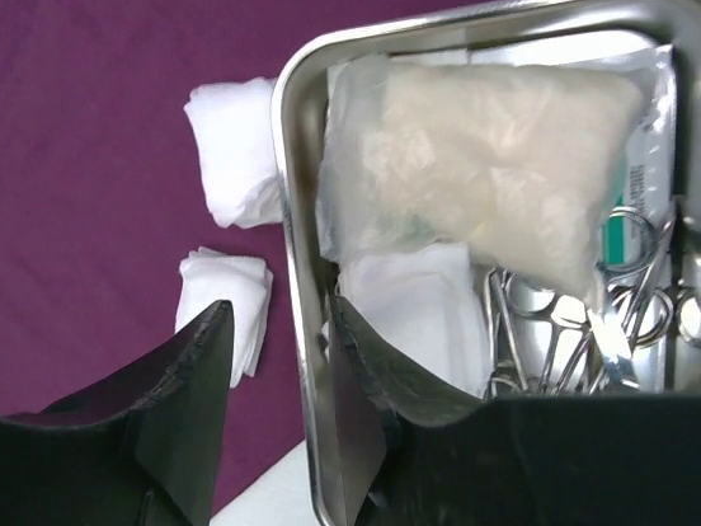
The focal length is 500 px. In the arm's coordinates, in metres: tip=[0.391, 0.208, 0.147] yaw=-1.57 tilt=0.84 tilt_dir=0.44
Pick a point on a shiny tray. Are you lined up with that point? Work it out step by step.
Shiny tray: pixel (654, 9)
Where the gripper would land if lowered straight down: (358, 269)
Error right in the picture ~ 0.101 m
Error up in the picture ~ 0.096 m
Picture right, in the arm's axes = (cos(yaw), sin(yaw)) = (cos(-1.57), sin(-1.57)) = (0.001, -1.000)
Picture up, in the arm's axes = (-sin(yaw), cos(yaw)) = (1.000, 0.001)
Move = error right * picture right + error up * picture up = 0.101 * (0.001, -1.000) + 0.096 * (1.000, 0.001) = (0.096, -0.101) m
Goal = tip + move = (0.391, 0.208) + (0.096, -0.101) = (0.487, 0.107) m
Length of the move = sqrt(0.096**2 + (-0.101)**2) = 0.139 m
Lined up (within 0.02 m)? 0.139 >= 0.02, so no
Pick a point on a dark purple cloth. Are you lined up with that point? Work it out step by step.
Dark purple cloth: pixel (47, 56)
Where the gripper would land if lowered straight down: (358, 269)
Error right in the picture ~ -0.219 m
Error up in the picture ~ 0.118 m
Picture right, in the arm's axes = (cos(yaw), sin(yaw)) = (cos(-1.57), sin(-1.57)) = (0.001, -1.000)
Picture up, in the arm's axes = (-sin(yaw), cos(yaw)) = (1.000, 0.001)
Move = error right * picture right + error up * picture up = -0.219 * (0.001, -1.000) + 0.118 * (1.000, 0.001) = (0.118, 0.219) m
Goal = tip + move = (0.391, 0.208) + (0.118, 0.219) = (0.509, 0.427) m
Length of the move = sqrt(0.118**2 + 0.219**2) = 0.249 m
Lined up (within 0.02 m)? 0.249 >= 0.02, so no
